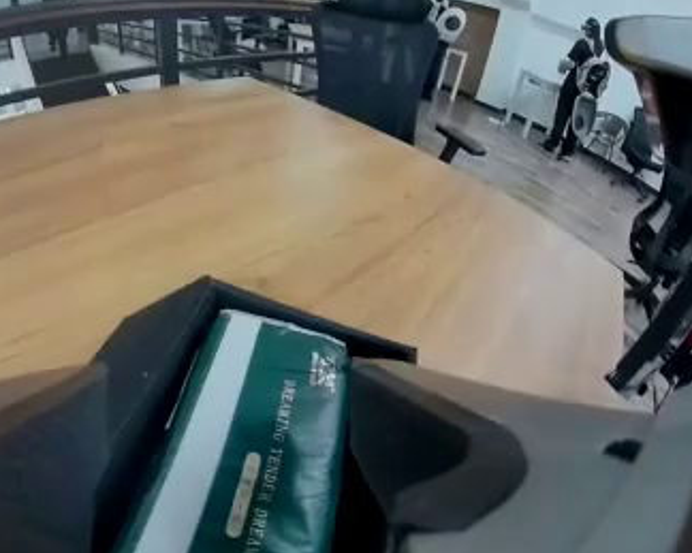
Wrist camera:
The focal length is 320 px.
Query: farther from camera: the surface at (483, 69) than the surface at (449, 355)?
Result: yes
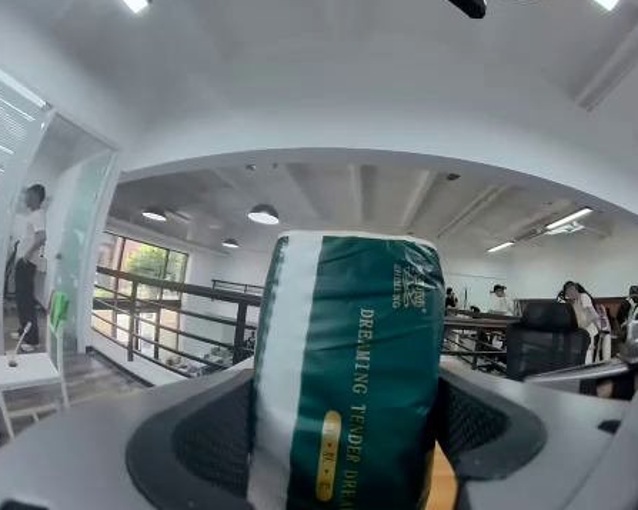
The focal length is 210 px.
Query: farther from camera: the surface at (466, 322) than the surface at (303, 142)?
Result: no
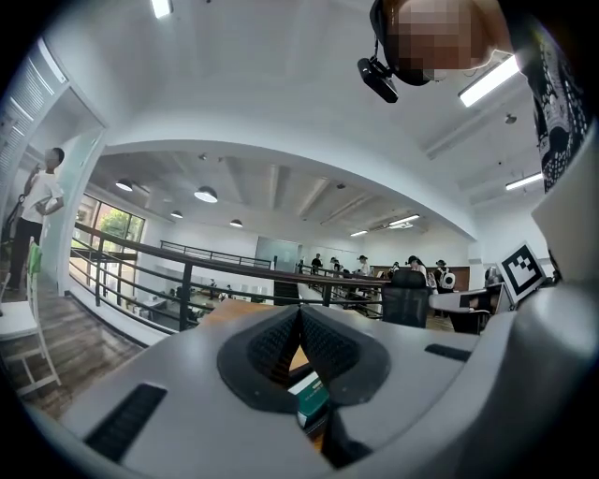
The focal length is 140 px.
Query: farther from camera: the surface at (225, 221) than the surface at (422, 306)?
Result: yes
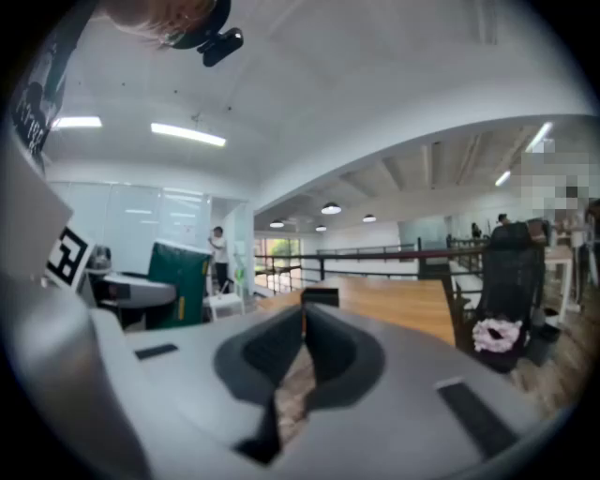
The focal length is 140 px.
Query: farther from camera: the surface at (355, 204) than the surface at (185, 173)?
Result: yes
